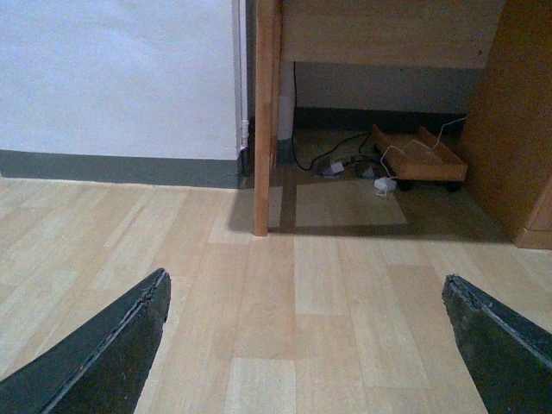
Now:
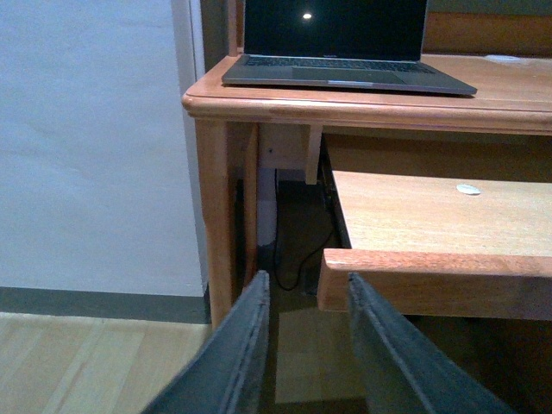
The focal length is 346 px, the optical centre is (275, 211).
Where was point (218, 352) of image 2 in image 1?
on the gripper
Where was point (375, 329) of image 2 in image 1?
on the gripper
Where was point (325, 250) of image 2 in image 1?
moved
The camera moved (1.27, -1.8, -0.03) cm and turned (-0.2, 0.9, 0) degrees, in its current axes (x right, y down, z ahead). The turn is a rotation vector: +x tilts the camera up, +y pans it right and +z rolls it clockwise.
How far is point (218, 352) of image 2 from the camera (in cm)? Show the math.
Match in image 1: it moves with the camera, so can't triangulate
Estimated depth ≈ 6.7 cm
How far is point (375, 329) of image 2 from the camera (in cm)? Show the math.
Match in image 1: it moves with the camera, so can't triangulate
Estimated depth ≈ 7.7 cm
